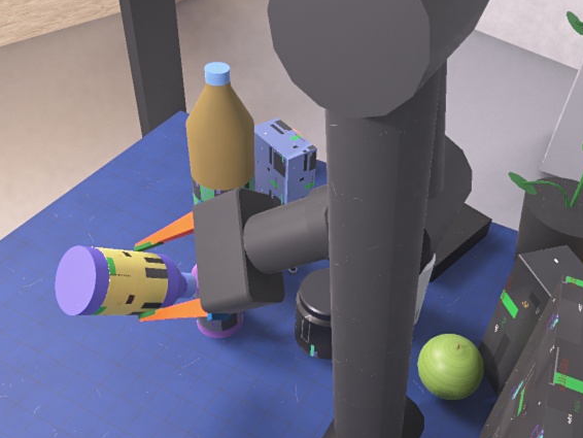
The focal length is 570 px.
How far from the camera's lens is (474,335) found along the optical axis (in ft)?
2.62

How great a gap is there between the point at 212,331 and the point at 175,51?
165.5 cm

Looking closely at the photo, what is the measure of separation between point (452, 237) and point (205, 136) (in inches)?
16.55

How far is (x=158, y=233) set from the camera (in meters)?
0.61

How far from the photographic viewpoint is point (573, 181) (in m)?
0.87

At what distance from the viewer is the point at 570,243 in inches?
31.01

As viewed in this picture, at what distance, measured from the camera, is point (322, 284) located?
2.407 ft

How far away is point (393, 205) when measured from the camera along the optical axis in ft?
1.11

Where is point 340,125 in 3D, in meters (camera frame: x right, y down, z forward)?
(0.028, -0.053, 0.320)

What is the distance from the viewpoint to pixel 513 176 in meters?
0.76

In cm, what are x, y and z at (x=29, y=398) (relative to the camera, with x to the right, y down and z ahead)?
(-31.7, 21.7, 71.3)

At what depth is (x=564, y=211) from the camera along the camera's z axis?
81.3cm

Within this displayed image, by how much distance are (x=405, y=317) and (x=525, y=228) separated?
0.51 metres

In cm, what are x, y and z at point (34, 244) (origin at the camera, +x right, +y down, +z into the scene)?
(-39.4, 4.0, 90.6)

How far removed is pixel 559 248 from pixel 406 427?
27.6 centimetres

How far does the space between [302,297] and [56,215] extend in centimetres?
47.3

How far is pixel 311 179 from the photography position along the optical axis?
88.4 cm
